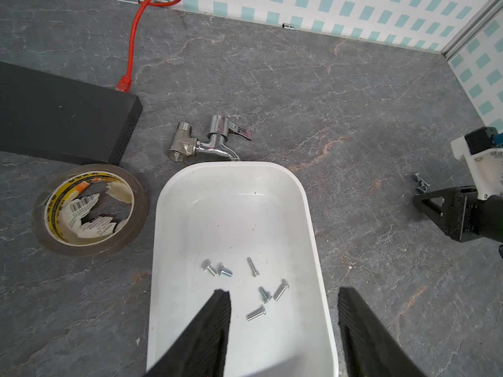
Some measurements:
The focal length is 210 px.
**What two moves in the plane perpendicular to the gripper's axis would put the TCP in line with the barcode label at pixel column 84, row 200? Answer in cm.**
left: 22.6; down: 3.8

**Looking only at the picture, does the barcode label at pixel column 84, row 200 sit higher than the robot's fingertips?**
yes

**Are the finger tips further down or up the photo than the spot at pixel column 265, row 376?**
up

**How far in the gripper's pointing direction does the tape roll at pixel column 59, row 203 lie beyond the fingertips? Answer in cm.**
13.8

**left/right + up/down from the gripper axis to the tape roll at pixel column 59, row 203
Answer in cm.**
left: 24.8; down: 3.7

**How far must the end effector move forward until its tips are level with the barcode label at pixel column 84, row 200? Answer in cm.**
14.4

